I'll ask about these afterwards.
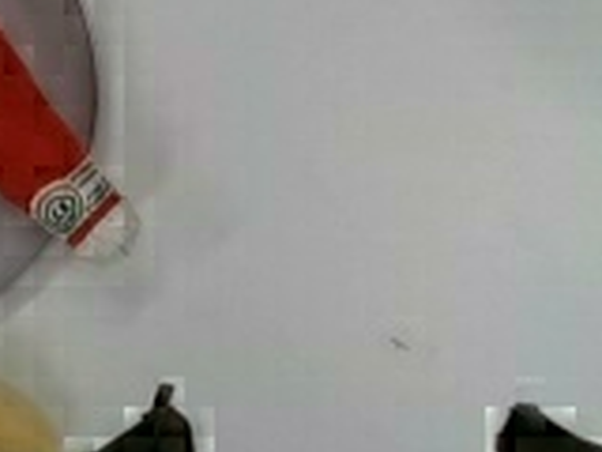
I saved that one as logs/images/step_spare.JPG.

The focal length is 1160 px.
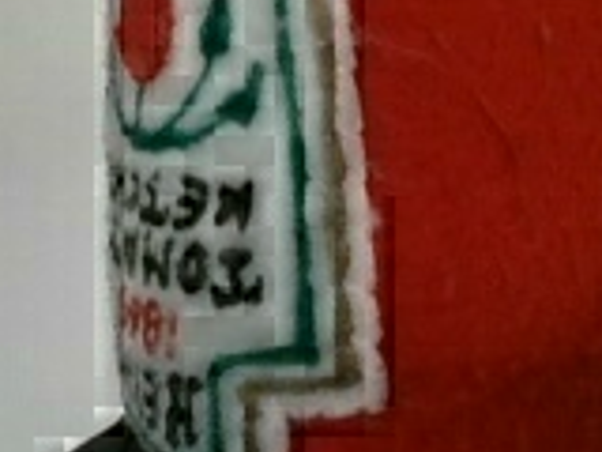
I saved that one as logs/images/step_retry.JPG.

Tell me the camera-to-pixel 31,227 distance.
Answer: around 0.315 meters
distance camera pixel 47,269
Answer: around 0.315 meters
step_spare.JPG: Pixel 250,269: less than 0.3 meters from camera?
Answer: no
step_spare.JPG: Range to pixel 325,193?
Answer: around 0.561 meters
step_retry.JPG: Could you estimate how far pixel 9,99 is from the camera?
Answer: around 0.318 meters
